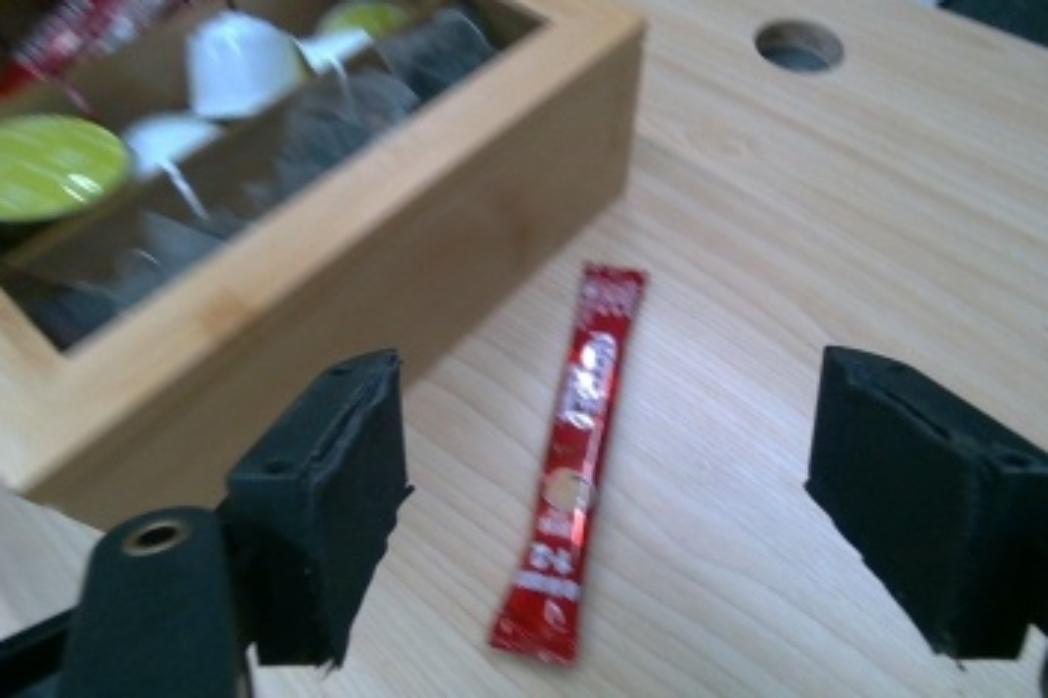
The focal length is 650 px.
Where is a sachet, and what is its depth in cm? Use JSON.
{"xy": [572, 462], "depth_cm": 22.1}
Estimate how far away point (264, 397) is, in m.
0.183
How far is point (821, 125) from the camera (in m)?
0.323
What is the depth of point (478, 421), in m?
0.239
